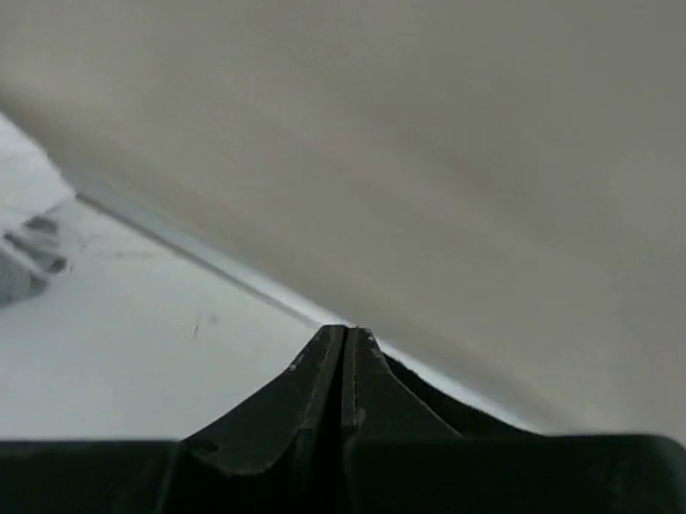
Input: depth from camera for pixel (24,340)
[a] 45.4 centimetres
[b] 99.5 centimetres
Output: [a] 45.4 centimetres
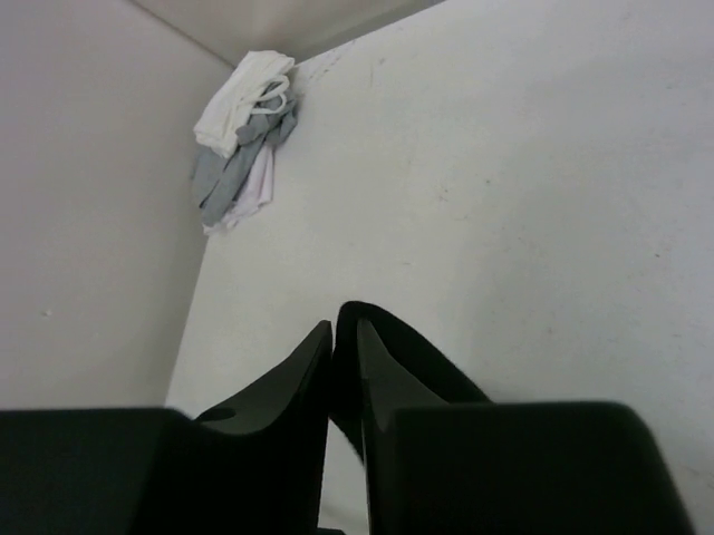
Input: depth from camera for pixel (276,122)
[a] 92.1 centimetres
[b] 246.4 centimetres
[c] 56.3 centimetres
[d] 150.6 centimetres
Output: [c] 56.3 centimetres
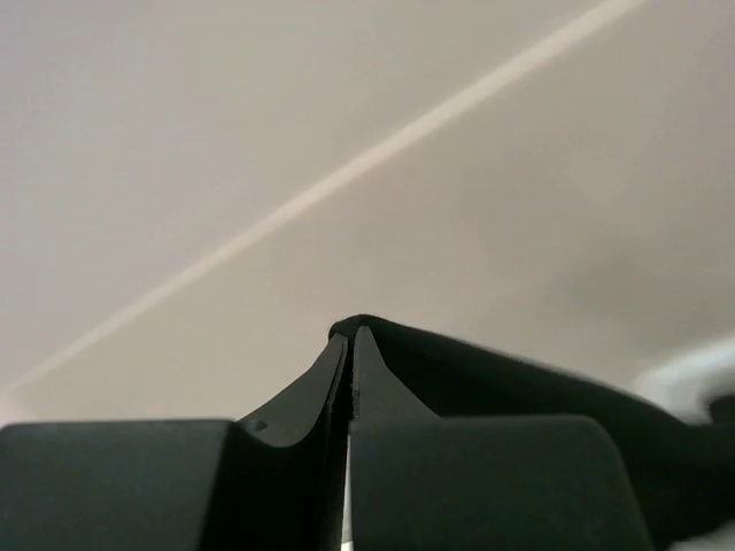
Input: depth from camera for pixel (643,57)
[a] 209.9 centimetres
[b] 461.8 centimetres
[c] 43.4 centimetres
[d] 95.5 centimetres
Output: [c] 43.4 centimetres
